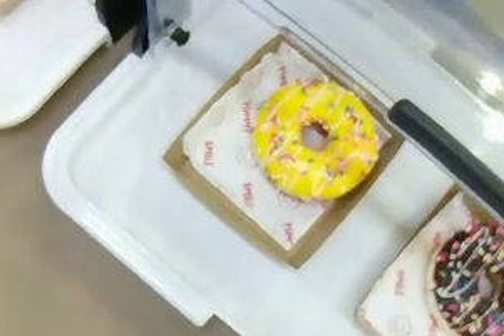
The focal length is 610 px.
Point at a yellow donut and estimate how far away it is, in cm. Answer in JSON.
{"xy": [325, 173], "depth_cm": 43.4}
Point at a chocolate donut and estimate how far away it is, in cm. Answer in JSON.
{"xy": [486, 290], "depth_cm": 43.5}
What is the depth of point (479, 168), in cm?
26.9
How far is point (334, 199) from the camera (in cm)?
45.9
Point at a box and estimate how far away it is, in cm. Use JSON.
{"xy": [196, 181], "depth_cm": 45.5}
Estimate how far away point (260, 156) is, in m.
0.444
